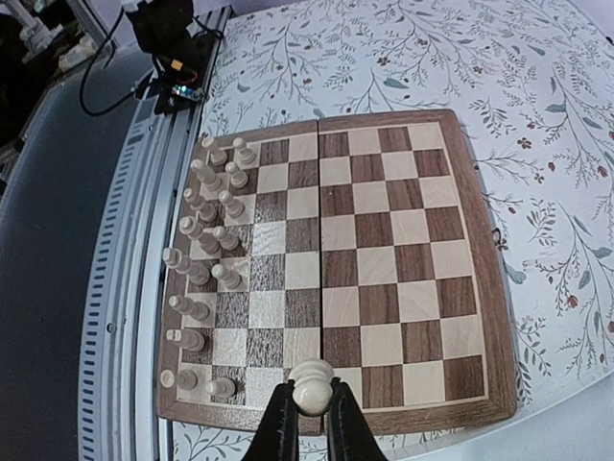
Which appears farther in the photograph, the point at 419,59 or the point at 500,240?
the point at 419,59

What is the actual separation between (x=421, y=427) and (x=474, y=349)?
6.8 centimetres

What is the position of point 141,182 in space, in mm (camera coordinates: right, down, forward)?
(-210, -57, 373)

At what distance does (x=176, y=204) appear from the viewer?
354mm

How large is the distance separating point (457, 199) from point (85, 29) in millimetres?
791

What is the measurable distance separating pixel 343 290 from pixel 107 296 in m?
0.260

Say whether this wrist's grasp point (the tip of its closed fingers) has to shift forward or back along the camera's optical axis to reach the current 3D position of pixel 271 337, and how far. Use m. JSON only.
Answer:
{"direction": "forward", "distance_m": 0.146}

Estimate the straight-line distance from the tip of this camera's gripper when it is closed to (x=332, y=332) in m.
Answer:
0.142

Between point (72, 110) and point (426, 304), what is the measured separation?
70.7 cm

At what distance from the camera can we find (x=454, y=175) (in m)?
0.269

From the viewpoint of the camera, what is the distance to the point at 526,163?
285 millimetres

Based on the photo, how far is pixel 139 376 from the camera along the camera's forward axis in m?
0.268

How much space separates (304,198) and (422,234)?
10.6 cm

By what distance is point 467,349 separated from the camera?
0.207m

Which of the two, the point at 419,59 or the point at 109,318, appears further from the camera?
the point at 419,59

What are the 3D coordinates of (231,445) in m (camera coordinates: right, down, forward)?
(-0.065, 0.182, 0.229)

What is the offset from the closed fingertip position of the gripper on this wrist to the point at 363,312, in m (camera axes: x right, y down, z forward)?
(0.039, 0.010, 0.141)

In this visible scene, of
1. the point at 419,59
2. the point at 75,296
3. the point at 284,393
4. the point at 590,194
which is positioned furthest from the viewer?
the point at 419,59

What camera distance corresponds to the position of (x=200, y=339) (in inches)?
9.54

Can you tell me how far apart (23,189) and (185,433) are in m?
0.545

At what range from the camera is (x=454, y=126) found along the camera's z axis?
0.291 metres

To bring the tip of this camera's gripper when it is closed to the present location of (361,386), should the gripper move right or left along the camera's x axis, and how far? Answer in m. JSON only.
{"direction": "right", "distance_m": 0.036}

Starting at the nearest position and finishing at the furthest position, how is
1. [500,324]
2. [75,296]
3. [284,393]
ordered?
[284,393] < [500,324] < [75,296]

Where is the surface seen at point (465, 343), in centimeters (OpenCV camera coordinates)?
(11.4, 8.3, 20.9)

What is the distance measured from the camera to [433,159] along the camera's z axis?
27.9 centimetres

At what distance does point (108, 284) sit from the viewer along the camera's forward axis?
0.318 m

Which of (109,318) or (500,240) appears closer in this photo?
(500,240)
